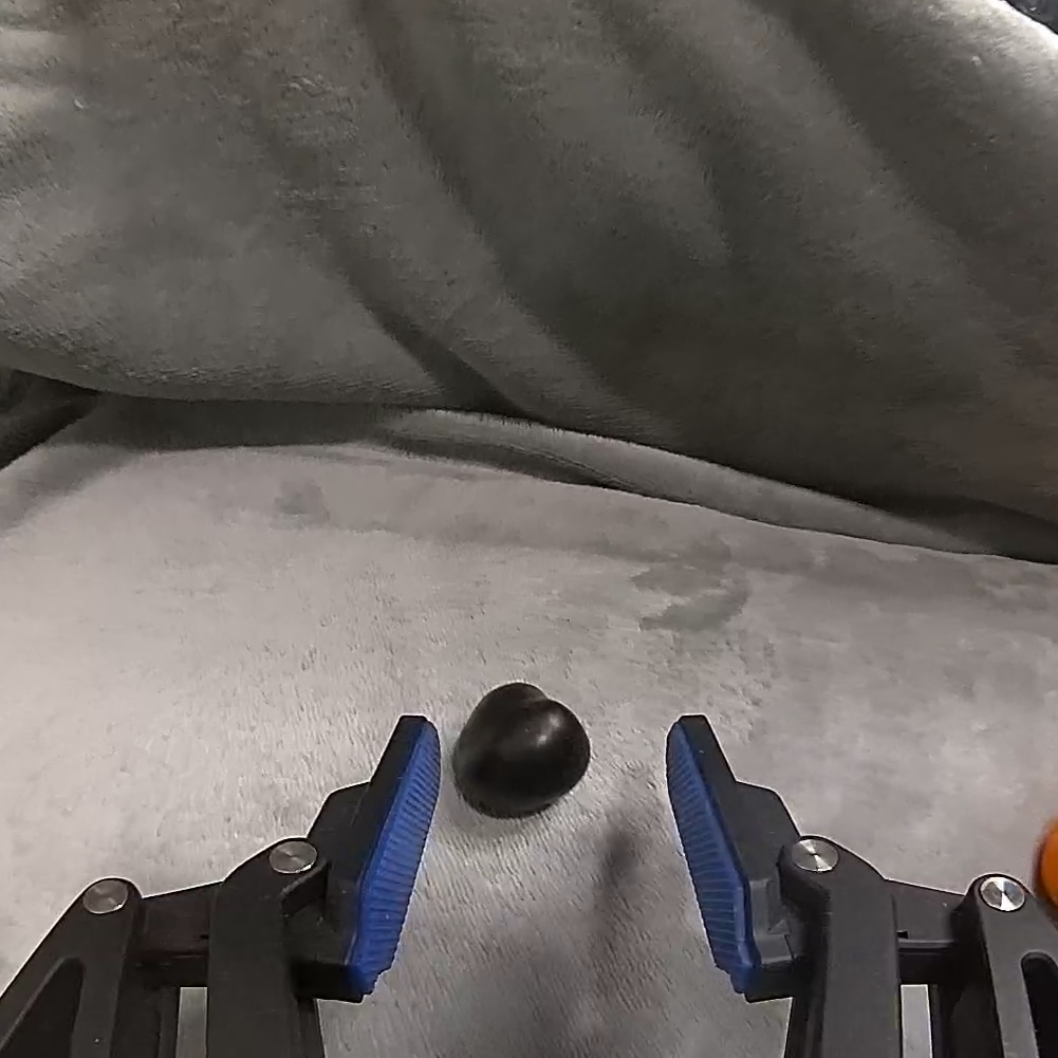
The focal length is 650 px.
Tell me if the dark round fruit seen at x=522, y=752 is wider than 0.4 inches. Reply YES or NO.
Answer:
YES.
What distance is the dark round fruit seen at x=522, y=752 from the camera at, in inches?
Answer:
4.8 inches.
